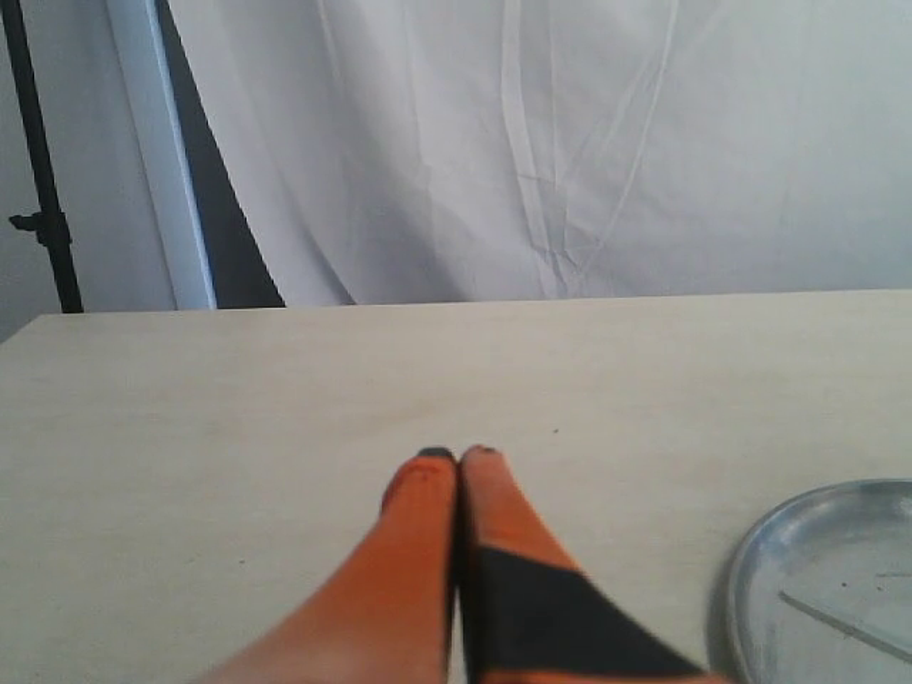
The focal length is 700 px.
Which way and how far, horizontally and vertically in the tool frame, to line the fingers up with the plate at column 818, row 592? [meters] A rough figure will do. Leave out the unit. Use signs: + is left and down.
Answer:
-0.17, 0.17
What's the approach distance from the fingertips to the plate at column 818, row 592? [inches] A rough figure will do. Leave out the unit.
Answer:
6
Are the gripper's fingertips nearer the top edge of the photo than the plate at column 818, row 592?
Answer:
yes
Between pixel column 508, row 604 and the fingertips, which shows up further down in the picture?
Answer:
pixel column 508, row 604
